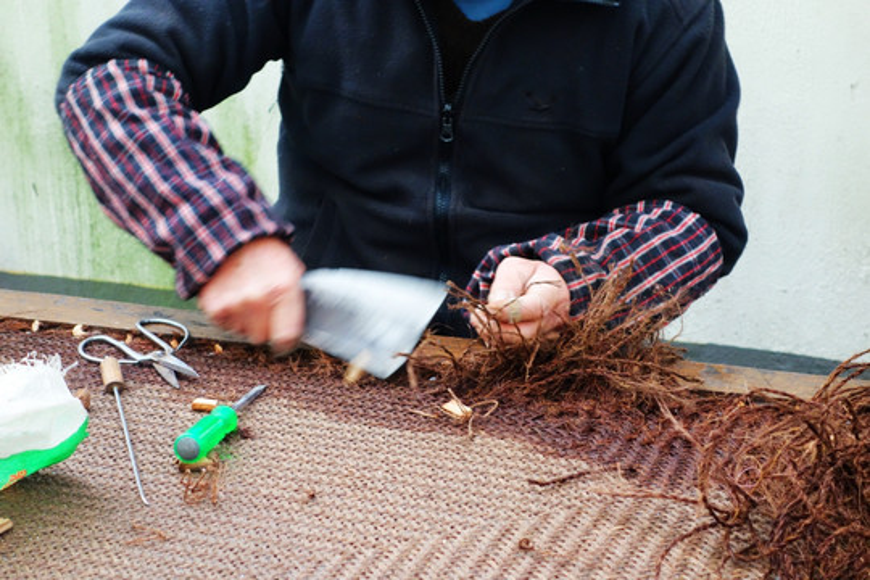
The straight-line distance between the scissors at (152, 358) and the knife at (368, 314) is 21 cm.
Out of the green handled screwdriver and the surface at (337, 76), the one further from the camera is the surface at (337, 76).
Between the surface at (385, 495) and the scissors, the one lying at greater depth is the scissors.
